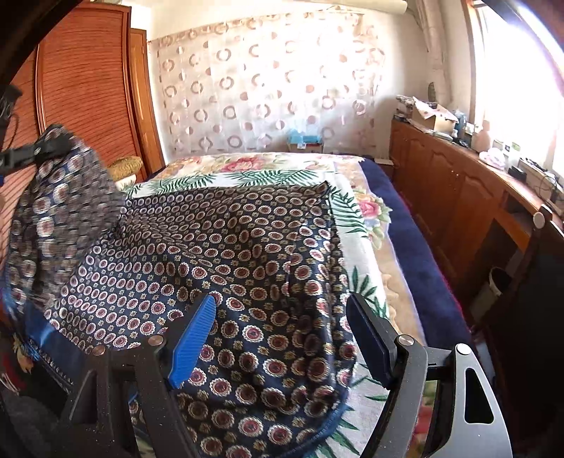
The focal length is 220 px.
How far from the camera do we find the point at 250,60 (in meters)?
1.425

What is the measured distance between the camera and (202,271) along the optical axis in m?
0.202

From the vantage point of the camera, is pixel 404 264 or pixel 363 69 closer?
pixel 404 264

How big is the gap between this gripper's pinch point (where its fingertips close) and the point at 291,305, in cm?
4.6

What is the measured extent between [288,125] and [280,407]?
2070 mm

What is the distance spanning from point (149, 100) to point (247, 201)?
2.264 m

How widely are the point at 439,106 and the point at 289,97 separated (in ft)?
4.312

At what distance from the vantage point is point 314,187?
1.012 ft

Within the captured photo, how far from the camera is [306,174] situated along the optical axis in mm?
410

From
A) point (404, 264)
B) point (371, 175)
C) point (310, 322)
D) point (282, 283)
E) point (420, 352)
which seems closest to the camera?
point (420, 352)

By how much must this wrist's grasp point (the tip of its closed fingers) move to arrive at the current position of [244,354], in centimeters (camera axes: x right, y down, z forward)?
(-2.8, 4.6, 1.4)

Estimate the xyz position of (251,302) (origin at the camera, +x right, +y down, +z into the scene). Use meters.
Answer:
(-0.025, 0.054, 0.185)

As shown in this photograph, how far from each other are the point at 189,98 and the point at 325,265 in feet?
7.330

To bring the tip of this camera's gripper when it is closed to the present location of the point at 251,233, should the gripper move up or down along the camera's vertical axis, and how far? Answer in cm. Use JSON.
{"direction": "up", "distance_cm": 4.6}

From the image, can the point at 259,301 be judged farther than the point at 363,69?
No

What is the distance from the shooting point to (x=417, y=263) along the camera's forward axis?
1.836 feet

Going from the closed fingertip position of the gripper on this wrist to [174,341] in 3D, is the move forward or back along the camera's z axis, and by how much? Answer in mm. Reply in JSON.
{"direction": "back", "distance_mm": 59}

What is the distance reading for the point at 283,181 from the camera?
388 mm

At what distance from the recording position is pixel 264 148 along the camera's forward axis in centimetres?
196.0

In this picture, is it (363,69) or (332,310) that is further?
(363,69)

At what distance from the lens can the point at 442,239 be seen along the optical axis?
3.569ft

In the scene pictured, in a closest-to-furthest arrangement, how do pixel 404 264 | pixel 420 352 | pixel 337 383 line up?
pixel 420 352 → pixel 337 383 → pixel 404 264

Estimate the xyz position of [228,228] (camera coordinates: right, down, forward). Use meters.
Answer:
(-0.063, -0.016, 0.261)

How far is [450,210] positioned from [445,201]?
0.230 ft

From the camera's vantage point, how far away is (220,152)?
6.565 ft

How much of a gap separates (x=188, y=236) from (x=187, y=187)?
20.2 cm

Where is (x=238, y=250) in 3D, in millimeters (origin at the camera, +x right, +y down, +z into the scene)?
(-47, 10, 237)
